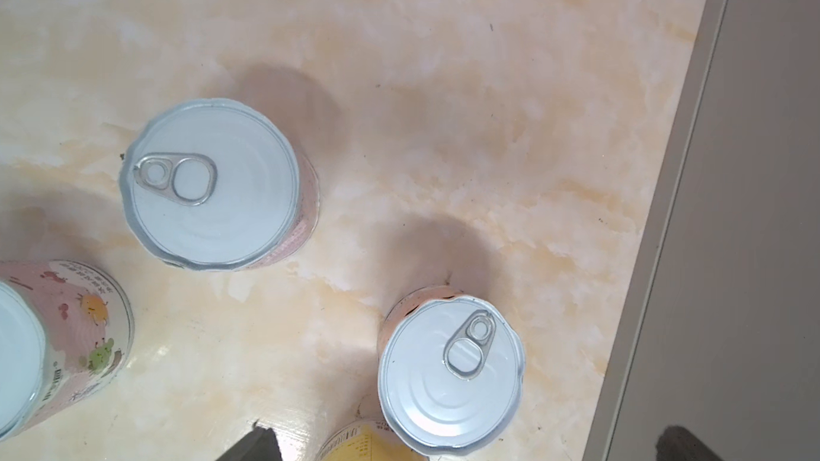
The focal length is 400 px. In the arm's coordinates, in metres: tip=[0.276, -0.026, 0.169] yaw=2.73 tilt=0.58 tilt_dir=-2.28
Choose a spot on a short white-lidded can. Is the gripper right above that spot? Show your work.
Short white-lidded can: at (451, 352)
Where the gripper would land: (419, 356)
Offset right in the picture ≈ 0.017 m
Offset up in the picture ≈ 0.002 m
Picture right, in the arm's axes = (cos(yaw), sin(yaw)) = (cos(2.73), sin(2.73)) = (-0.916, 0.400)
Picture up, in the arm's axes = (-sin(yaw), cos(yaw)) = (-0.400, -0.916)
Move = offset right * picture right + offset up * picture up = 0.017 * (-0.916, 0.400) + 0.002 * (-0.400, -0.916) = (-0.016, 0.005) m
New position = tip + move = (0.276, -0.026) + (-0.016, 0.005) = (0.260, -0.021) m
Distance to move = sqrt((-0.016)^2 + 0.005^2) = 0.017 m
Lined up (within 0.02 m)? 0.017 < 0.02, so yes
